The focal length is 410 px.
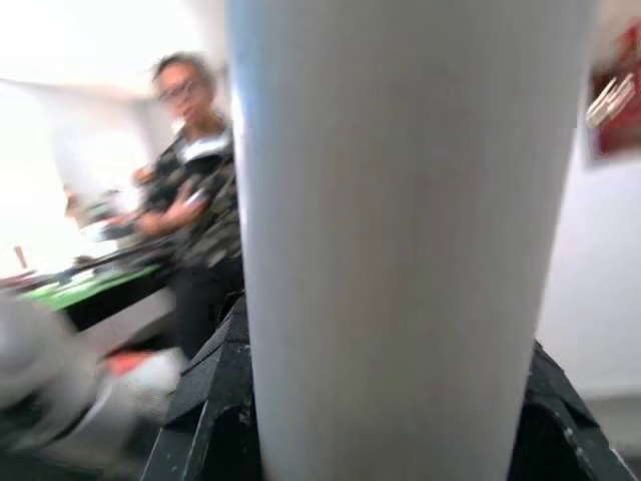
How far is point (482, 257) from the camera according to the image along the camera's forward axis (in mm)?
49

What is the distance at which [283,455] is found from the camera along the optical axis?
58 millimetres

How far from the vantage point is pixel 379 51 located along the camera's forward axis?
0.042 m

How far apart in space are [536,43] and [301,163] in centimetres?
2.9

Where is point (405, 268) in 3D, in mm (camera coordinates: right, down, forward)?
(10, 4, 49)

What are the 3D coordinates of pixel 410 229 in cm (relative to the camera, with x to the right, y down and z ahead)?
(1.0, -0.1, 4.7)

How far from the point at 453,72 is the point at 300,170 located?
20mm

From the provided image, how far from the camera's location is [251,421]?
2.43 inches

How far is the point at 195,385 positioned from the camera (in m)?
0.065

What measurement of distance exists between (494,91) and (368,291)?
27 mm

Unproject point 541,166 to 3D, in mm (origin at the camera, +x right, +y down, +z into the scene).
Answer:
(26, -8, 48)

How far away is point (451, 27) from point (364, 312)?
0.034 metres

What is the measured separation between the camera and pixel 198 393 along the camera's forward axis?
6.3 centimetres

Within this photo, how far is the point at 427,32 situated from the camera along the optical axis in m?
0.041

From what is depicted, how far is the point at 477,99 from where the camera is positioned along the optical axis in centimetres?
4.3

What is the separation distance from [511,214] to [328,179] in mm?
23

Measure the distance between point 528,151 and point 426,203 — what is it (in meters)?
0.014

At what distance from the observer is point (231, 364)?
6.8 cm
